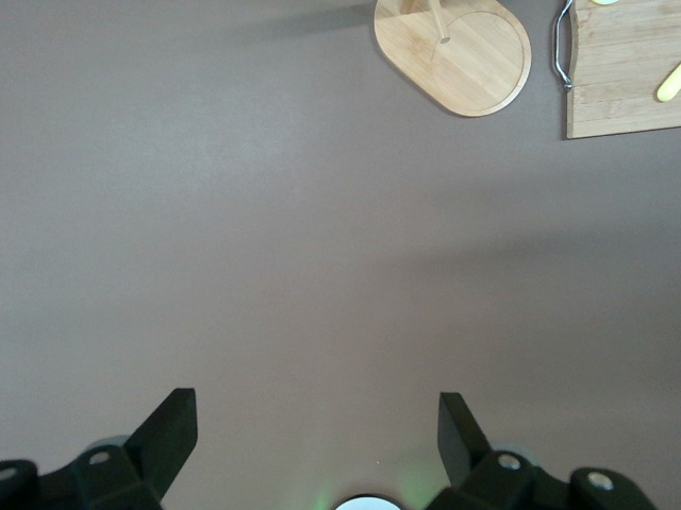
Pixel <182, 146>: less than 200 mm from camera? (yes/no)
no
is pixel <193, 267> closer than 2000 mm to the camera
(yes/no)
yes
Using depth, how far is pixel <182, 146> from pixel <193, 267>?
about 176 mm
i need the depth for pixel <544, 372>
about 641 mm
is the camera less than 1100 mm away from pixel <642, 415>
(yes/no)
yes
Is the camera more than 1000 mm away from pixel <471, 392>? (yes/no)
no
